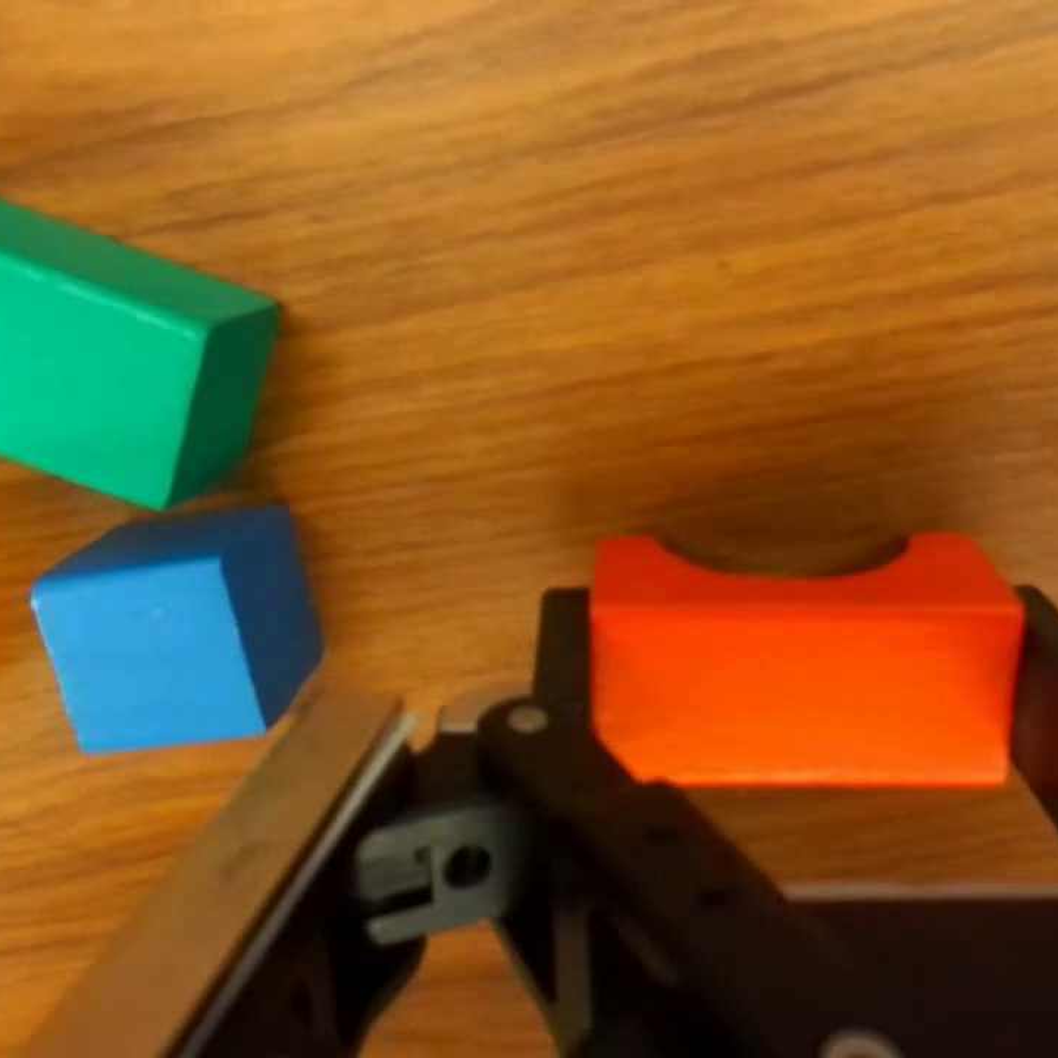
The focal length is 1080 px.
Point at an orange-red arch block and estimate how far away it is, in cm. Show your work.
Location: (801, 700)
Edges: (807, 578), (807, 786)
Apparent size = 786 - 578 = 208 px
Physical size: about 3.0 cm
Distance = focal length * physical size / apparent size = 1080 * 3.0 / 208 = 15.6 cm
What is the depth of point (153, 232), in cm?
17.2
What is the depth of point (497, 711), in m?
0.126
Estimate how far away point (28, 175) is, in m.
0.171
